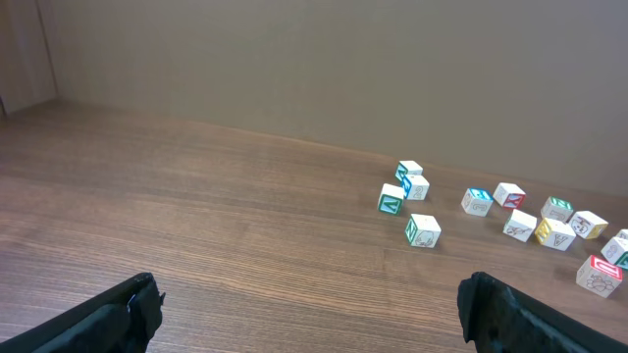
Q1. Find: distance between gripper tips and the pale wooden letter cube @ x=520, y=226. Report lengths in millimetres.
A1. 442 millimetres

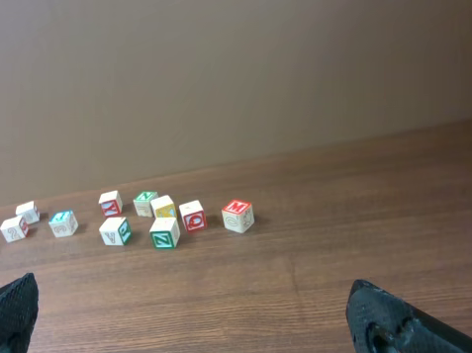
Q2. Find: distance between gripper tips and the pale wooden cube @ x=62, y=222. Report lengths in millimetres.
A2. 446 millimetres

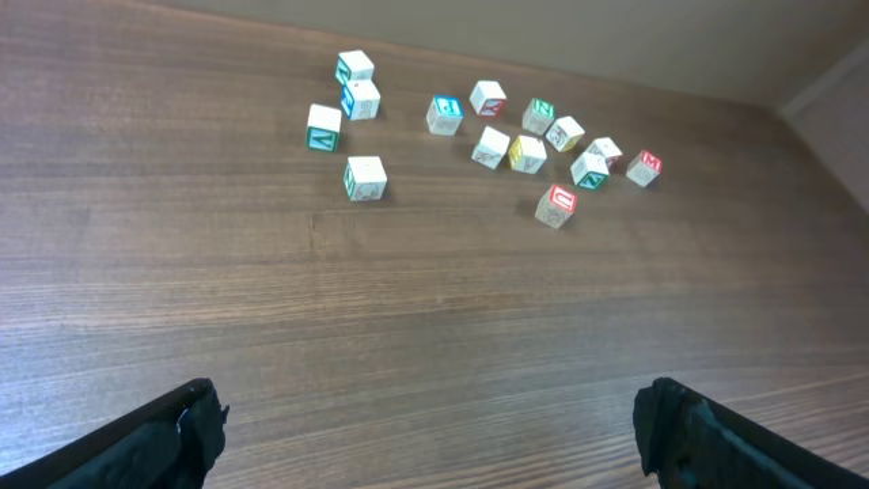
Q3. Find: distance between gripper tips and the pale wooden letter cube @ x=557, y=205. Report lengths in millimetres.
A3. 394 millimetres

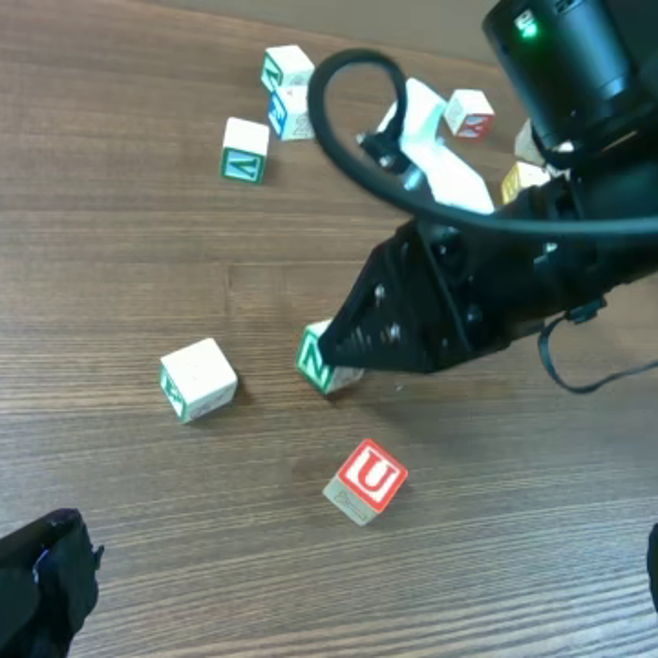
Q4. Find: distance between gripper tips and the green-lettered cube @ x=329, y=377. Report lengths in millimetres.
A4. 252 millimetres

